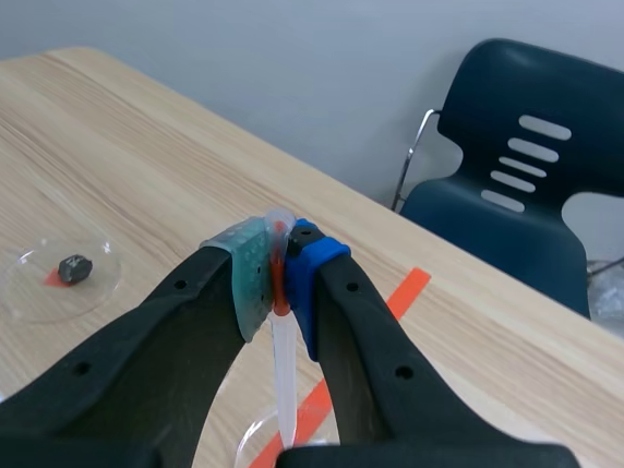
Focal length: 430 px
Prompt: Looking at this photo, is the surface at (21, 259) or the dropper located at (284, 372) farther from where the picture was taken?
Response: The surface at (21, 259).

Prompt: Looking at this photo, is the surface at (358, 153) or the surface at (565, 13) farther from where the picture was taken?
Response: The surface at (358, 153).

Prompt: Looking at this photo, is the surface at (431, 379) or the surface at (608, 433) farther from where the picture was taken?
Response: The surface at (608, 433).

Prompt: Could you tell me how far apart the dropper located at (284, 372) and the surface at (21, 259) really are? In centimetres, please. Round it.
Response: 35 centimetres.

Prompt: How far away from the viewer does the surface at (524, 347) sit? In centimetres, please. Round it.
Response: 39 centimetres.

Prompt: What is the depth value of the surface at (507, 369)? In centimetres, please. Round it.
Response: 37 centimetres.

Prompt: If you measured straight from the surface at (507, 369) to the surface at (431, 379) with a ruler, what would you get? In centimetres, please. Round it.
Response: 35 centimetres.

